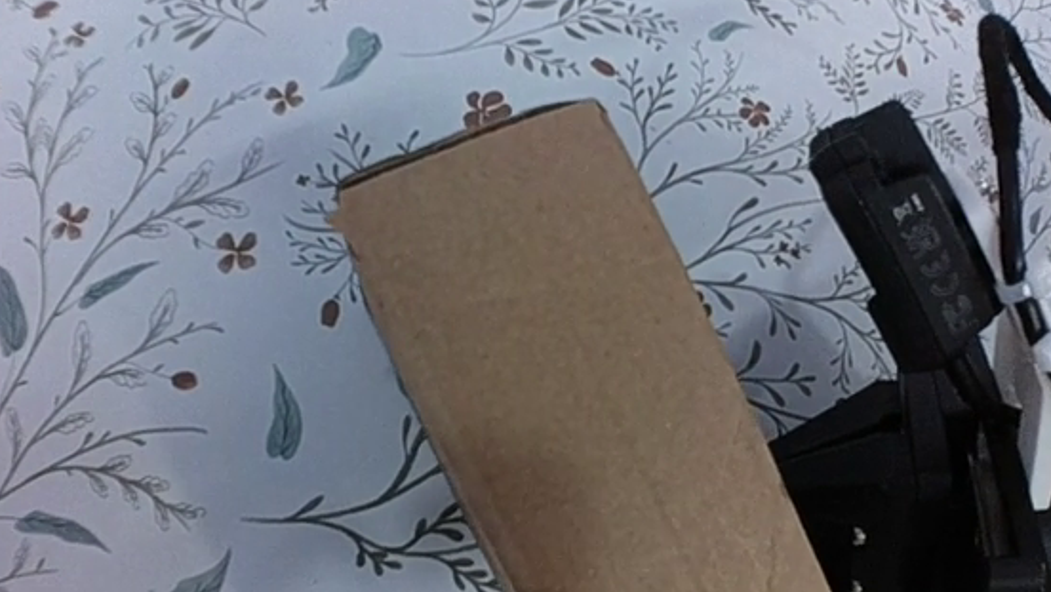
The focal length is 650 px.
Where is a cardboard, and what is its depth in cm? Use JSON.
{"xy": [558, 353], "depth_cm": 10.1}
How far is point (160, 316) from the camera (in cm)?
17.0
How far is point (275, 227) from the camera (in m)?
0.18
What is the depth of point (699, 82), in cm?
23.3
